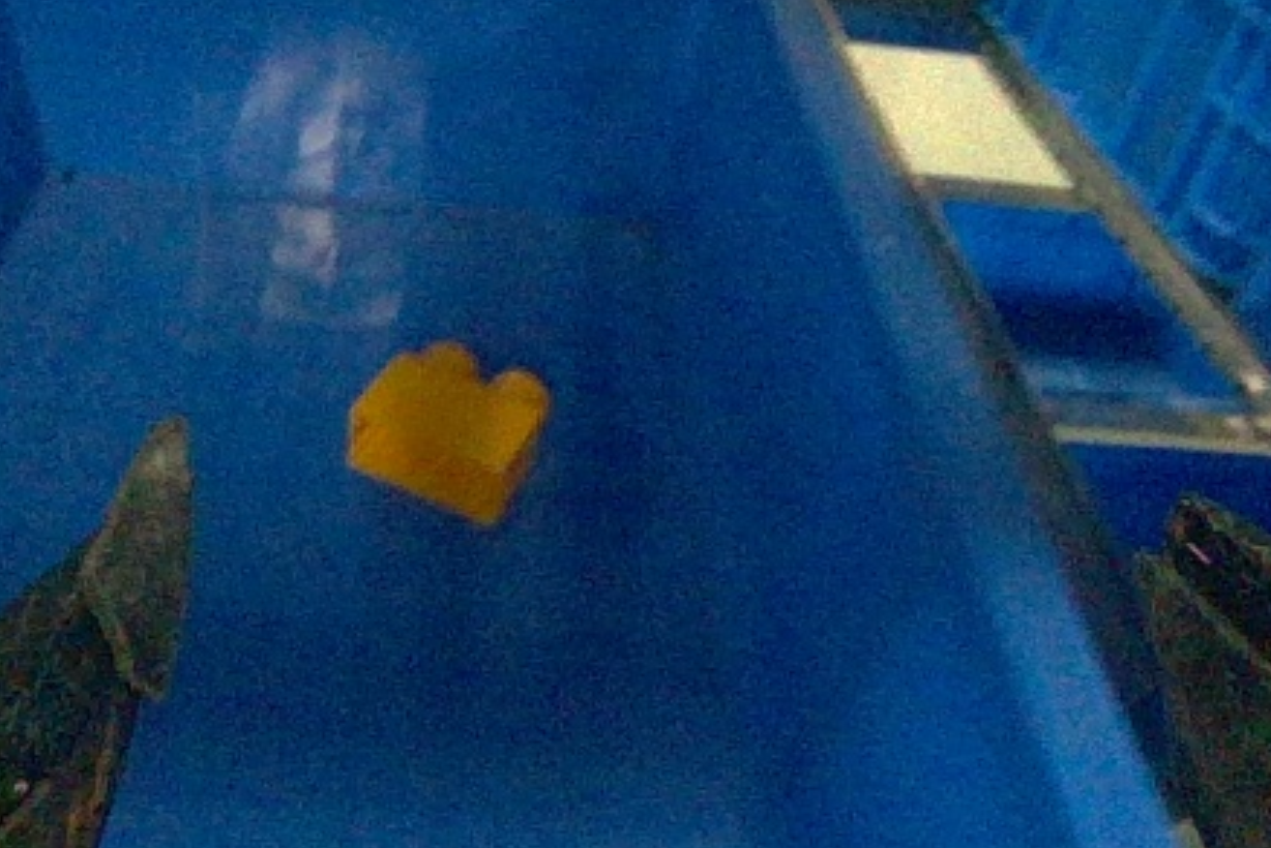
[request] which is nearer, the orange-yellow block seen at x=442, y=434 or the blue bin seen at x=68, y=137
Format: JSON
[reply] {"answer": "orange-yellow block"}
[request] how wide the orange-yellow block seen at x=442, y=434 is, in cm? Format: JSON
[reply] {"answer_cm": 6.7}
